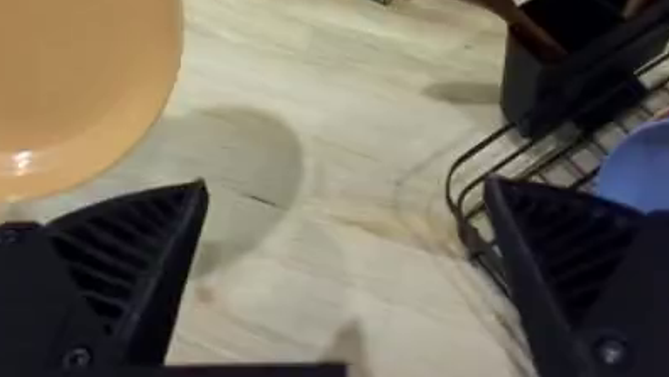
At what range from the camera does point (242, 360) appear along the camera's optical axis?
18.91 inches

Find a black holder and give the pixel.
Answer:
[583,26]

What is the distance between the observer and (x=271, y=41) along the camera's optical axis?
567 millimetres

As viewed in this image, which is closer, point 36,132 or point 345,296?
point 36,132

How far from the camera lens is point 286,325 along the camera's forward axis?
470mm

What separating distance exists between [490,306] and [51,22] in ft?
1.14

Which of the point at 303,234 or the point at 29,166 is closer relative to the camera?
the point at 29,166

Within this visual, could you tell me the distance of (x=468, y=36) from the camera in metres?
0.56

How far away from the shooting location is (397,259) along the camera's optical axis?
48.3 centimetres

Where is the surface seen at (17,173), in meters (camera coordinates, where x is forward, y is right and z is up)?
(0.319, -0.163, 0.008)

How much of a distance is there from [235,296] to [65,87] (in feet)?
0.74

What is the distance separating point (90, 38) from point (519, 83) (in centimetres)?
28.2

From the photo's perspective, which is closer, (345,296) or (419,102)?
(345,296)

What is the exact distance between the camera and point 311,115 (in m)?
0.53

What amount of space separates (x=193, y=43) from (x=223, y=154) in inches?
4.86

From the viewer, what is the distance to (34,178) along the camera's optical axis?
0.32m

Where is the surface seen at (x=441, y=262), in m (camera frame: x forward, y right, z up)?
(0.480, 0.082, -0.056)

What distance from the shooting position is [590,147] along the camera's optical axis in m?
0.51
